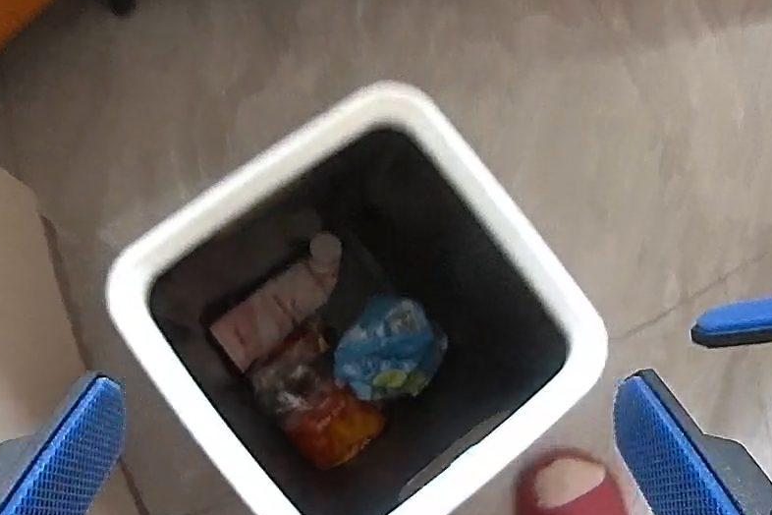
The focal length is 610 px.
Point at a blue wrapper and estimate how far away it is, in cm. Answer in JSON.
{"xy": [391, 350], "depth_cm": 47.6}
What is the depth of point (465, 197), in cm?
33.4
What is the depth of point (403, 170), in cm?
38.7
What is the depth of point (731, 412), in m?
0.608
